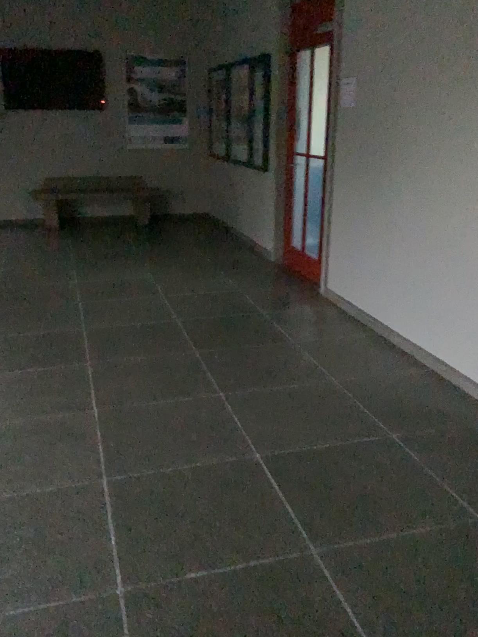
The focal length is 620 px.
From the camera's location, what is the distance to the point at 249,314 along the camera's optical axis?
473 centimetres

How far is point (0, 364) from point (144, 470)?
1.60 metres

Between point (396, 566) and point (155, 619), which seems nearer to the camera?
point (155, 619)

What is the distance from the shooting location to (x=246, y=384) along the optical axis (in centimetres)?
355

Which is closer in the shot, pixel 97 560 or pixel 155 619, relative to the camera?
pixel 155 619

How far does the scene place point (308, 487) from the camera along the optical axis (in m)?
2.58

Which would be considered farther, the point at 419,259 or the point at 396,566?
the point at 419,259

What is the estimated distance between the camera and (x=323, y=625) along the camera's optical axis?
1880mm

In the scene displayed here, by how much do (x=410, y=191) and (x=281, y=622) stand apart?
285cm

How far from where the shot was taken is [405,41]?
12.8ft

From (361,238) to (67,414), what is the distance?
2.56 meters

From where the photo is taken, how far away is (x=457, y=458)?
279 centimetres

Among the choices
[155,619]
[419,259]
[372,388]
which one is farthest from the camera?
[419,259]

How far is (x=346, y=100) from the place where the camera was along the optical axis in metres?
4.80

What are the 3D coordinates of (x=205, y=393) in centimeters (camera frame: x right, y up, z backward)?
(-18, -42, -345)

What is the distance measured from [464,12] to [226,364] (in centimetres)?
233

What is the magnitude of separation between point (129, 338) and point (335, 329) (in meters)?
1.44

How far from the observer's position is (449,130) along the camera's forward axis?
11.5ft

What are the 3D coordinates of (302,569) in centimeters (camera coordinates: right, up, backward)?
(22, -86, -212)

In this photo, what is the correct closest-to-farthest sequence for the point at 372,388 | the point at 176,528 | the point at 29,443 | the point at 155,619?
the point at 155,619 → the point at 176,528 → the point at 29,443 → the point at 372,388

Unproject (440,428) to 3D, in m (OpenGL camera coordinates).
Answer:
(0.99, -0.54, -3.04)

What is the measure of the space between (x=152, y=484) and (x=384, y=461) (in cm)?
103

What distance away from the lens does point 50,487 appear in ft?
8.49
